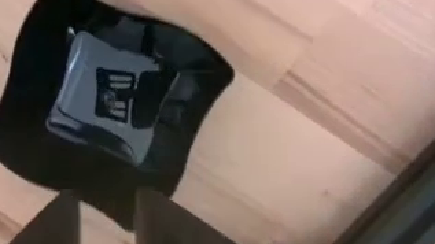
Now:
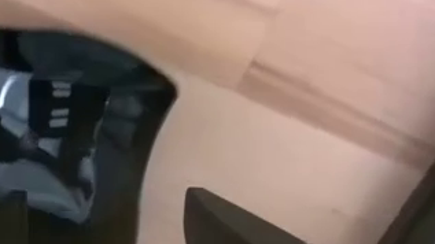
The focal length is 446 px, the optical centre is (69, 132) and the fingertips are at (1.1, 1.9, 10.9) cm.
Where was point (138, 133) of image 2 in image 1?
[192, 108]
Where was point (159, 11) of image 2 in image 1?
[228, 21]
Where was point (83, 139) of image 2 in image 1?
[150, 105]
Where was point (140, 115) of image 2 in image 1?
[197, 95]
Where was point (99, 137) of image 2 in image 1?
[164, 106]
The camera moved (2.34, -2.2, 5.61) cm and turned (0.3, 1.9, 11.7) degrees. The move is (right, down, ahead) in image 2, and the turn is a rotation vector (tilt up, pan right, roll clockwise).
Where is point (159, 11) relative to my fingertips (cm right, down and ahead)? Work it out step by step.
Same point in image 1: (228, 21)
Lens distortion: small
With the camera's turn undone = (228, 21) rotated by (-0.3, -1.9, -11.7) degrees = (186, -3)
Disparity in x = 186 − 159 = 27 px
Pixels from centre = 186 − 69 = 117 px
Depth = (focal length × move right − pixels from centre × move ahead) ÷ disparity = (446 × 2.34 − 117 × 5.61) ÷ 27 = (1043.64 − 656.37) ÷ 27 = 387.27 ÷ 27 = 14.3 cm
Right of the camera = (x − centre x) × depth ÷ focal length = (159 − 69) × 14.3 ÷ 446 = 2.9 cm
Down from the camera = (y − centre y) × depth ÷ focal length = (11 − 132) × 14.3 ÷ 446 = -3.9 cm
From the fingertips = (right, down, depth) − fingertips = (2.9, -3.9, 14.3) − (1.1, 1.9, 10.9) = (1.8, -5.8, 3.4) cm
Would closing now pinch that exact spot? no
